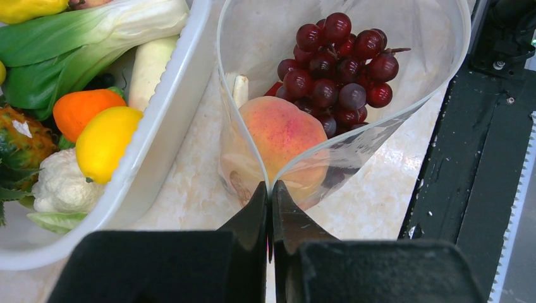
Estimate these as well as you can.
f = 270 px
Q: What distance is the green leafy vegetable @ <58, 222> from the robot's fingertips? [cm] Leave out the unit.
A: 23.2
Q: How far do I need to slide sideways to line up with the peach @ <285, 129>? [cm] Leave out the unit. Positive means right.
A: 0.8
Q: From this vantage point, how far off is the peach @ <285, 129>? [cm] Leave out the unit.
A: 17.1
